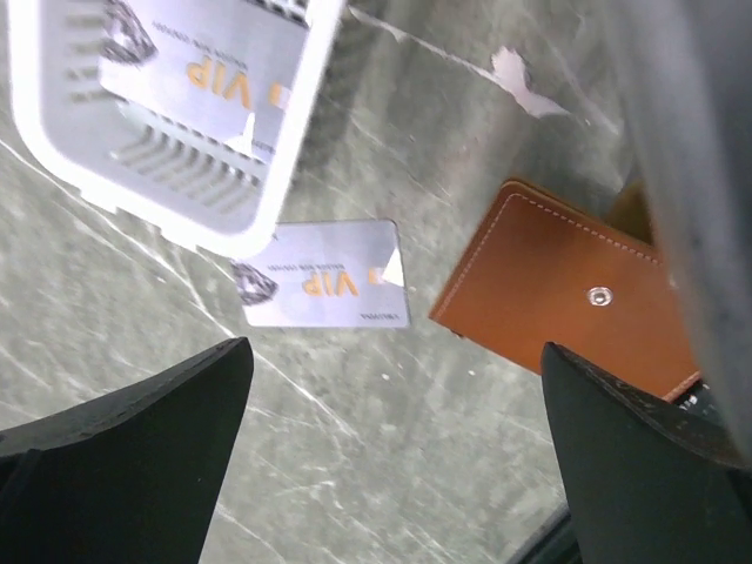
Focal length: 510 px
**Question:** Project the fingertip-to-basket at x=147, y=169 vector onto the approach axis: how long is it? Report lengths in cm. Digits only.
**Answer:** 8

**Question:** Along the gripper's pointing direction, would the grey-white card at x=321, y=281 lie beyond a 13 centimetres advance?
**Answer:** No

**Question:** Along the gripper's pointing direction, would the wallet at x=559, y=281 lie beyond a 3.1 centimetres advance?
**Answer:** Yes

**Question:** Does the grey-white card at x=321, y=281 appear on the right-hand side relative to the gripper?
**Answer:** No

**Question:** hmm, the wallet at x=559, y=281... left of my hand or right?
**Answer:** right

